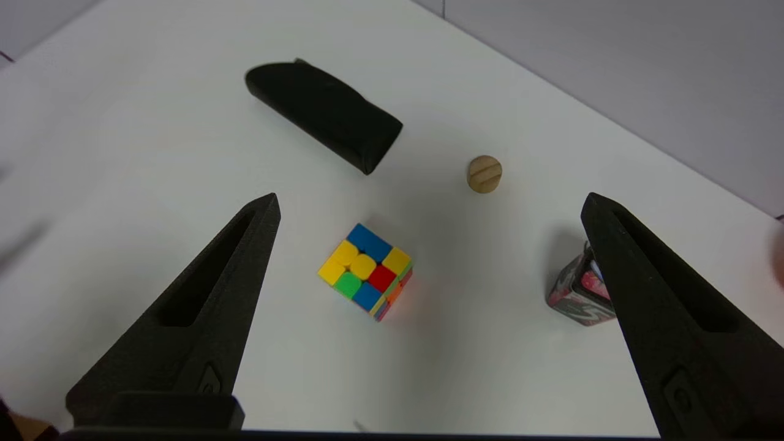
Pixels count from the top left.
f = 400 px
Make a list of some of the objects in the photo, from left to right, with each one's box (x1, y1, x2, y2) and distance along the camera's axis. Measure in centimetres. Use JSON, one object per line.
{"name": "rubik's cube", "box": [318, 224, 413, 322], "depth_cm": 32.3}
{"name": "round wooden disc", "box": [467, 156, 502, 193], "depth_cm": 39.6}
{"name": "small black box", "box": [547, 246, 616, 326], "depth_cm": 29.0}

